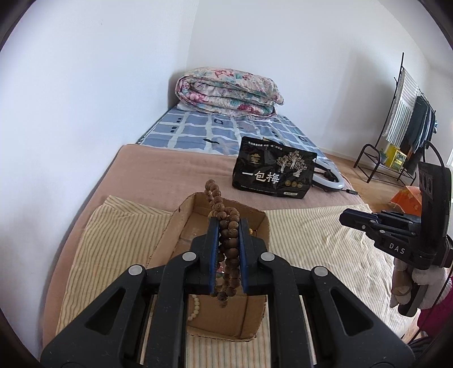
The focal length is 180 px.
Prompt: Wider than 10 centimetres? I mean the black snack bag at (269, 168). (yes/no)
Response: yes

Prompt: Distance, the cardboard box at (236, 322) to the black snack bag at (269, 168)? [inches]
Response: Close to 15.3 inches.

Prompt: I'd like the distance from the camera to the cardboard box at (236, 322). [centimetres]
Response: 21.0 centimetres from the camera.

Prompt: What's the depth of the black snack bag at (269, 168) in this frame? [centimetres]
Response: That's 48.0 centimetres.

